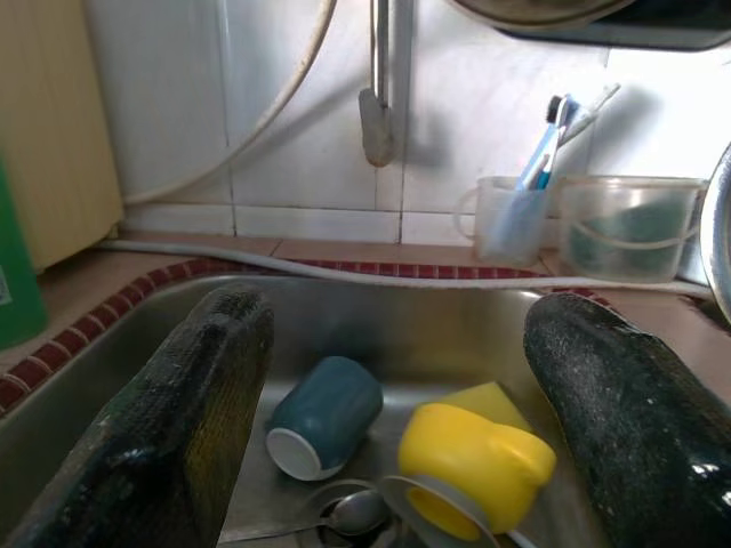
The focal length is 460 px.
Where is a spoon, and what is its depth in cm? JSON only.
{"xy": [342, 516], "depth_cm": 37.4}
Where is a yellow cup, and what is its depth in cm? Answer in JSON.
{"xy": [475, 462], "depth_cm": 31.1}
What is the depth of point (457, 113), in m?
0.463
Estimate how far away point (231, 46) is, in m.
0.451
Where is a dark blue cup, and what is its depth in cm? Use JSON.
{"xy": [326, 416], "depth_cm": 38.6}
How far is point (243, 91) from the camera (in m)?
0.465
